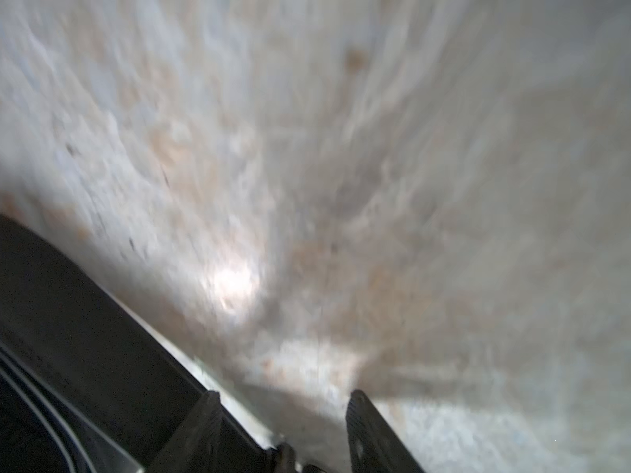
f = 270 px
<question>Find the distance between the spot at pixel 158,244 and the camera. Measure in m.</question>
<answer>0.090</answer>
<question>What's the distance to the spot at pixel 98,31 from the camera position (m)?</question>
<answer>0.070</answer>
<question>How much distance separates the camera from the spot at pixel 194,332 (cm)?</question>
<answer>10.2</answer>
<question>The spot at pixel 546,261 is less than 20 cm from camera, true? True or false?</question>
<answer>True.</answer>
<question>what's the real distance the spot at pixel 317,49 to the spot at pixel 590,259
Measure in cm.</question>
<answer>8.0</answer>
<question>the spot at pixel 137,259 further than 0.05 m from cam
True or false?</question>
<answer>True.</answer>
